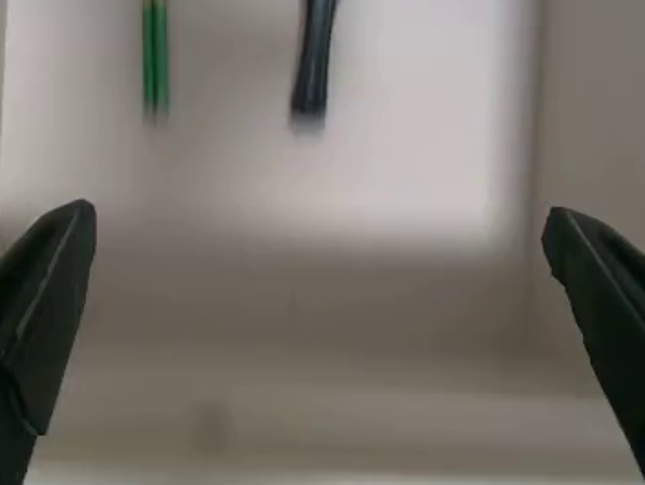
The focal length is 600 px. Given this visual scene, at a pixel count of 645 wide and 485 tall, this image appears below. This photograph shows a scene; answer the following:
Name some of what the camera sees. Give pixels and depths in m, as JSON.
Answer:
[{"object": "chopsticks", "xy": [156, 19], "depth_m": 0.354}]

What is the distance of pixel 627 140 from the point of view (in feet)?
0.963

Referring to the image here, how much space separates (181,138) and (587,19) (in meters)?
0.239

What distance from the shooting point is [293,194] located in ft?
1.229

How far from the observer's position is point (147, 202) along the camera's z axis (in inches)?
14.40

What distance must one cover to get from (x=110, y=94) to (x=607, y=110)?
0.279 metres

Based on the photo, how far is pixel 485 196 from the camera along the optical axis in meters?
0.384

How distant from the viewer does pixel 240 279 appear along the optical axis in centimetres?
37.2

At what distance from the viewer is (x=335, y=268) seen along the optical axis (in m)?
0.378

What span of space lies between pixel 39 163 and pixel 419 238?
0.241 meters

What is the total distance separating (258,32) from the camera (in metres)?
0.364

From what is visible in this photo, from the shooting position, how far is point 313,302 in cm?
37.7

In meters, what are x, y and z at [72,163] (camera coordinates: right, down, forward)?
(-0.155, -0.048, 0.359)

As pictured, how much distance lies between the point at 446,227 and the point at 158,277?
0.184 meters

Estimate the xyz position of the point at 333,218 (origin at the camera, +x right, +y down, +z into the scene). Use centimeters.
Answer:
(0.6, -1.5, 37.7)
